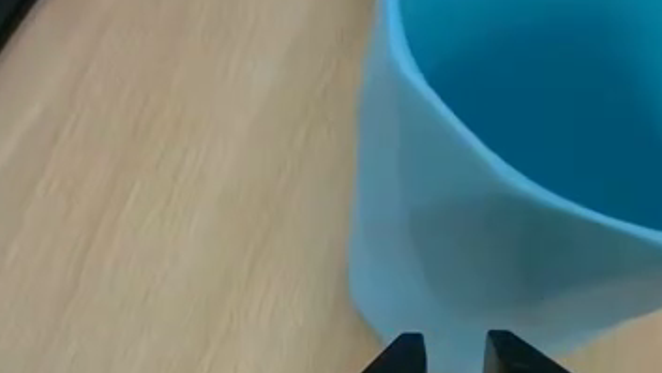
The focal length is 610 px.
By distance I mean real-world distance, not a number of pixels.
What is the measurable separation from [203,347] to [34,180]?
0.134 meters

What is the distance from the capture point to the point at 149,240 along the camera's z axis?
1.108ft

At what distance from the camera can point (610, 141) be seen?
0.544ft

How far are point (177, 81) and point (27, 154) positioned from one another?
0.319 ft

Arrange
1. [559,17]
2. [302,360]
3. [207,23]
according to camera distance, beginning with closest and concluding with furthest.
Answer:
[559,17] < [302,360] < [207,23]

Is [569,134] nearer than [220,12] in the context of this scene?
Yes

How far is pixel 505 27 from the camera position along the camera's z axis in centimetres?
16.0

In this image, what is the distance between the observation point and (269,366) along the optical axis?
12.06 inches

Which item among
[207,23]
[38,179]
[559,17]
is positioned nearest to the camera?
[559,17]

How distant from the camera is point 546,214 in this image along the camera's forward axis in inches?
3.90

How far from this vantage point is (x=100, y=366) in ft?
0.973

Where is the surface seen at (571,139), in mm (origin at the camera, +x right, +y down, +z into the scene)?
(70, -14, 172)

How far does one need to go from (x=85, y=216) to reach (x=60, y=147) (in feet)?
0.160

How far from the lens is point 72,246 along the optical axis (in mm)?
330

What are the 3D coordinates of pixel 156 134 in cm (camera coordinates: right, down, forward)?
(-10.2, -3.0, 37.8)

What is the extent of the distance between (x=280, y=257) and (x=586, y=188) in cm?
20.2

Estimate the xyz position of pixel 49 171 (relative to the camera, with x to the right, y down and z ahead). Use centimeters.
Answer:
(-15.3, -0.7, 35.4)

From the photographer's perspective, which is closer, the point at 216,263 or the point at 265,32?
the point at 216,263

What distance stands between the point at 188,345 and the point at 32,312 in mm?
76

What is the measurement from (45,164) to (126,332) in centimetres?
11.2

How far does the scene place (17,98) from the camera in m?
0.379

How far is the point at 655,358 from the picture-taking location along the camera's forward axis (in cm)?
33.7

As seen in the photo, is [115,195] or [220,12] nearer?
[115,195]
